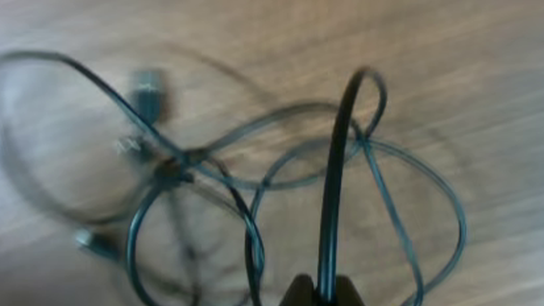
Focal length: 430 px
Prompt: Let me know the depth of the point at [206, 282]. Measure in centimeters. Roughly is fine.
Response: ~27 cm

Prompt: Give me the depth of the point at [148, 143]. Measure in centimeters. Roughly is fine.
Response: ~27 cm

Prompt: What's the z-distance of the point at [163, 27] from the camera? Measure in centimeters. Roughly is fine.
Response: ~26 cm

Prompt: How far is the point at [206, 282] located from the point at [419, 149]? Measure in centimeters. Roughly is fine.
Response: ~15 cm

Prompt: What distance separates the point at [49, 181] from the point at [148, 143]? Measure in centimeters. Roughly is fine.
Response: ~7 cm

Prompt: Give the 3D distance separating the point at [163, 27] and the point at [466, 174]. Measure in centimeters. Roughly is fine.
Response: ~20 cm

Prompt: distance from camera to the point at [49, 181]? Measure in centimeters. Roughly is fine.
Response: ~28 cm

